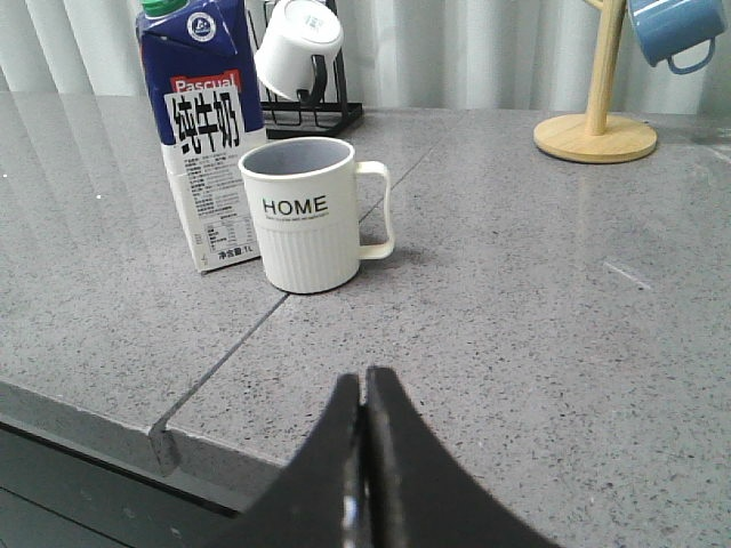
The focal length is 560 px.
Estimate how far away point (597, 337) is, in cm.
35.1
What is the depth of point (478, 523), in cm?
6.5
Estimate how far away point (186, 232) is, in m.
0.438
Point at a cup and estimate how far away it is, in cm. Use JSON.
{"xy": [298, 179], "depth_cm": 36.9}
